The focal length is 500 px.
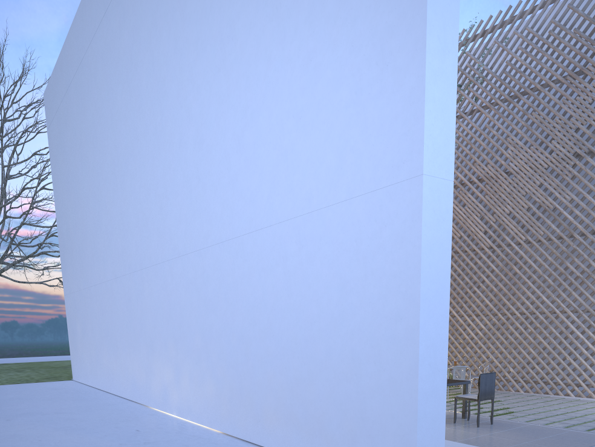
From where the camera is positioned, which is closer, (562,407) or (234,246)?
(234,246)

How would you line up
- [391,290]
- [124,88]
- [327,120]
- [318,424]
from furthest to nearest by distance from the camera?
[124,88] > [327,120] > [318,424] > [391,290]

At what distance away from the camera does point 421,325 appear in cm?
212

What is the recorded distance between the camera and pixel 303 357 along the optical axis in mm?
2781

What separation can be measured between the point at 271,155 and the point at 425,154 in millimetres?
1179

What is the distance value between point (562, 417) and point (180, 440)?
312 centimetres

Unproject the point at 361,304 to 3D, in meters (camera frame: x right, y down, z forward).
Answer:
(0.31, 0.37, 2.44)

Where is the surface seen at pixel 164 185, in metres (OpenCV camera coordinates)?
(-1.12, -0.29, 4.64)

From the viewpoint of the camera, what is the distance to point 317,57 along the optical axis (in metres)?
2.93

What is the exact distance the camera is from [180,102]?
4378 millimetres

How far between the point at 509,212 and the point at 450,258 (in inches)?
165

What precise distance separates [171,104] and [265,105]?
1.47 m

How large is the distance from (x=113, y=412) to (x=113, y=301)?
5.38 feet

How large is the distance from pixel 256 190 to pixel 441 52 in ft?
4.44

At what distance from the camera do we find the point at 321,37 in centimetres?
292

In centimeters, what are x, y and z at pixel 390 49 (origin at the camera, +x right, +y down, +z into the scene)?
(39, -67, 249)

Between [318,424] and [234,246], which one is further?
[234,246]

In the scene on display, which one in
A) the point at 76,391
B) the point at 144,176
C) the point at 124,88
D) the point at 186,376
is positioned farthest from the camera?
the point at 76,391

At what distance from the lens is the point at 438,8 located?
2.39 m

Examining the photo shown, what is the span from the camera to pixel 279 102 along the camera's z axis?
319 centimetres

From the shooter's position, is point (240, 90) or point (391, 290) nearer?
point (391, 290)

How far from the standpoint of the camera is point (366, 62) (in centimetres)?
261

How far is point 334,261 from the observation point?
2645mm
